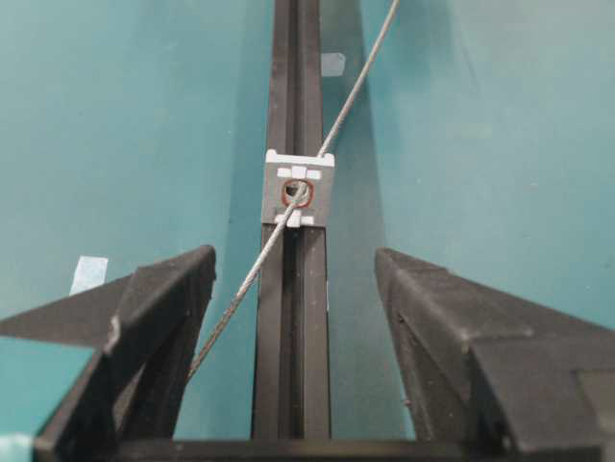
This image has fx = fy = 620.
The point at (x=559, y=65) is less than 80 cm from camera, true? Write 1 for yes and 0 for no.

1

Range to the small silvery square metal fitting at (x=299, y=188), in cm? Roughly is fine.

18 cm

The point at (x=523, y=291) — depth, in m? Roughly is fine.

0.23 m

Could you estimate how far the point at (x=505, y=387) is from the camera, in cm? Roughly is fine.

7 cm

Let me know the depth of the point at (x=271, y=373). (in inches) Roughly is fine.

6 in

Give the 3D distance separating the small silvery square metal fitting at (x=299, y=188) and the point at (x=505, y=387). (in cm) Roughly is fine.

11 cm

